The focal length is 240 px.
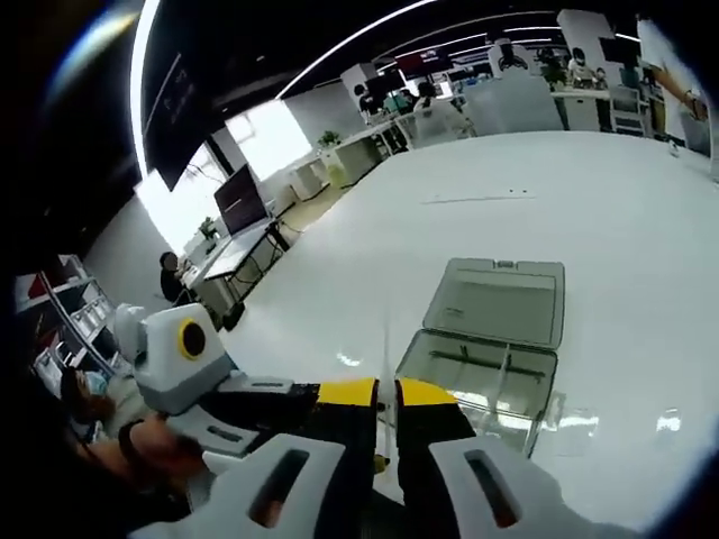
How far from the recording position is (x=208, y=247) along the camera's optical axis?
6.811 feet

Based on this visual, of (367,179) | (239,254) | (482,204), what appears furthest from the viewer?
(367,179)

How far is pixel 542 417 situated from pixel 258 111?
5.93 m

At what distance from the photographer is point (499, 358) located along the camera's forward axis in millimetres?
226

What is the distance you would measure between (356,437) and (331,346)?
1.098 ft

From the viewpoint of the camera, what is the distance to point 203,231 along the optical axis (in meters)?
2.12

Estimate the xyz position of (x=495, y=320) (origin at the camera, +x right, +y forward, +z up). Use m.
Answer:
(0.140, 0.254, -0.056)

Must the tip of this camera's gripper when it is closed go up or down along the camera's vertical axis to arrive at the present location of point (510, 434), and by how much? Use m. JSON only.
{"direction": "down", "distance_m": 0.107}

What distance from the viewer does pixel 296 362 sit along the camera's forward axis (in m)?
0.38

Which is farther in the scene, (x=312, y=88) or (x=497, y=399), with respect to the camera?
(x=312, y=88)

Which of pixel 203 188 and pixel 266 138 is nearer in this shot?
pixel 203 188

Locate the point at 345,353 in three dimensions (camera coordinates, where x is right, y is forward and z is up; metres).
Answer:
(-0.052, 0.355, -0.125)

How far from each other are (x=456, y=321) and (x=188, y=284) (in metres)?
2.18

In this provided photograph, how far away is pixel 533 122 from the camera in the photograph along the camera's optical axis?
2.551 ft

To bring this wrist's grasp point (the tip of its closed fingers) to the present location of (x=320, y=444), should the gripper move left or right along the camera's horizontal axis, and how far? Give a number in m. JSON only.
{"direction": "left", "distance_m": 0.027}

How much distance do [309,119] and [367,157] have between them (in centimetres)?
210.0

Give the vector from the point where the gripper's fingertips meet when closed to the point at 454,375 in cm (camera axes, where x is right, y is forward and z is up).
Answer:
(7.9, 12.4, -6.5)

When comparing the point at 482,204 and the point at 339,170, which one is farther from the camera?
the point at 339,170

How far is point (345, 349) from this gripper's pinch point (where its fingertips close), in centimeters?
25.0

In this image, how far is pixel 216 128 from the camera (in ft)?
10.86

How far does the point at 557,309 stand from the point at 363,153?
14.944ft

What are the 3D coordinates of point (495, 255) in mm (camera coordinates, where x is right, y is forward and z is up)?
(196, 360, 31)

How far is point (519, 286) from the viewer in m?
0.28

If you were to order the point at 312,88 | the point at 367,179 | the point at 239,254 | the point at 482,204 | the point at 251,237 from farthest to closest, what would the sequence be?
1. the point at 312,88
2. the point at 367,179
3. the point at 251,237
4. the point at 239,254
5. the point at 482,204

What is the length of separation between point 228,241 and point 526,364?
7.256ft

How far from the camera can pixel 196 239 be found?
2.02m

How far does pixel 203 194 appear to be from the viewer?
3272mm
